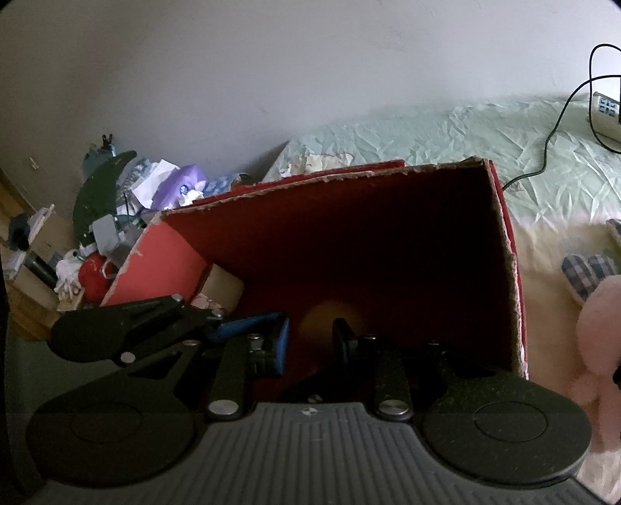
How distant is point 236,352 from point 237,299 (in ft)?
0.748

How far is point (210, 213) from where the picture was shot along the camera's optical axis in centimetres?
23.7

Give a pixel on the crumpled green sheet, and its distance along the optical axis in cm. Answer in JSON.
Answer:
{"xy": [446, 128], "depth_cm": 38.2}

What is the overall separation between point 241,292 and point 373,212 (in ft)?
0.600

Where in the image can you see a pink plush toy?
[598,323]

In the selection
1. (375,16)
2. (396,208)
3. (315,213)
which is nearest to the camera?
(396,208)

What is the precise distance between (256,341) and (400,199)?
123 mm

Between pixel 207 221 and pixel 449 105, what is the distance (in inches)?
17.46

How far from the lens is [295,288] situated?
285 mm

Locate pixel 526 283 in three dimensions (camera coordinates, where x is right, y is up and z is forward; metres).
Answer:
(0.182, -0.027, 0.194)

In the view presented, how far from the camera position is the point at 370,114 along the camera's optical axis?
0.489 m

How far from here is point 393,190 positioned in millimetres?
167

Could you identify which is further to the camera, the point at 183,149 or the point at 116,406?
the point at 183,149

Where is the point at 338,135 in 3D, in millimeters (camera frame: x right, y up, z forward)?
(50, 210, 496)

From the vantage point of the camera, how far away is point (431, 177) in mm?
150

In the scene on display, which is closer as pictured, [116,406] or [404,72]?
[116,406]

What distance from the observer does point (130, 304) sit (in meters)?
0.132

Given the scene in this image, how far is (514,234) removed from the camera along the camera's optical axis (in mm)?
229

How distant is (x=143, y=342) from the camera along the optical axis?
0.111 m

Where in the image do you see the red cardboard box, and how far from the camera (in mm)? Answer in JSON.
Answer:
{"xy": [501, 218], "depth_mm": 102}
